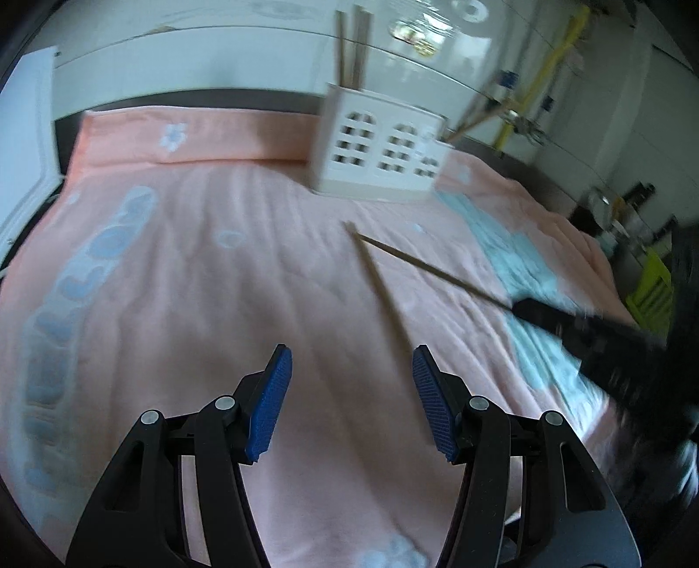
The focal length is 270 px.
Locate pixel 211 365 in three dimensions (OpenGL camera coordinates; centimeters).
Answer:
(-8.8, -5.2, -14.6)

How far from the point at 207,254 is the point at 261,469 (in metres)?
0.175

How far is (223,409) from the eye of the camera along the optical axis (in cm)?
6.9

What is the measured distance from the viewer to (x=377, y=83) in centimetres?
36.9

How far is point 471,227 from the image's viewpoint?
39.7 centimetres

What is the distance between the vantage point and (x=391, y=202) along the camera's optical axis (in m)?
0.373

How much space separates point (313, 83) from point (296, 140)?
0.109 m

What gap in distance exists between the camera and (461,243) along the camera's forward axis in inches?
13.59

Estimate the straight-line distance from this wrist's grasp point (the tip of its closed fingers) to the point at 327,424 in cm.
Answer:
5.2

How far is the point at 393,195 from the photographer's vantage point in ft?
1.211

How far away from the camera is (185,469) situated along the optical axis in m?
0.097

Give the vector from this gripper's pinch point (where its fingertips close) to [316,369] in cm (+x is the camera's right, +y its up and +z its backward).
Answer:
(-2.3, -2.1, -3.7)

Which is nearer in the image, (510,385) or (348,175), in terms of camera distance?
(510,385)

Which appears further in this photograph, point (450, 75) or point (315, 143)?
point (450, 75)

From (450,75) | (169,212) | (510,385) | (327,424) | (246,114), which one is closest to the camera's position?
(327,424)

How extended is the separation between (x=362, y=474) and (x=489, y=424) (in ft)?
0.320

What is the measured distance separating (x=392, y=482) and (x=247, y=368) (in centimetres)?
11.2

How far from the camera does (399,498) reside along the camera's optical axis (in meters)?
0.117

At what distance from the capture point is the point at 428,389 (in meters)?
0.096

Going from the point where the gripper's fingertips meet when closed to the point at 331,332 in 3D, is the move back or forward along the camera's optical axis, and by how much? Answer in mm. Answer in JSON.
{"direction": "forward", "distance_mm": 61}

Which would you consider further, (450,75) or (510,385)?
(450,75)

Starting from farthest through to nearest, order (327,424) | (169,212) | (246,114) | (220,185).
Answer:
1. (246,114)
2. (220,185)
3. (169,212)
4. (327,424)

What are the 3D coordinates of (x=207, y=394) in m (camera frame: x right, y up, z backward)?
(-0.086, -0.066, -0.133)

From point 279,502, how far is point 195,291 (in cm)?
15.7

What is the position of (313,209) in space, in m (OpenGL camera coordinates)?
(-0.045, 0.085, -0.304)

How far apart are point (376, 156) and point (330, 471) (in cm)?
33.1

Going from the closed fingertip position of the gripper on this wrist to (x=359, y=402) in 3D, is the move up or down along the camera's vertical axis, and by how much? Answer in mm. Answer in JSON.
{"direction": "down", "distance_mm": 41}
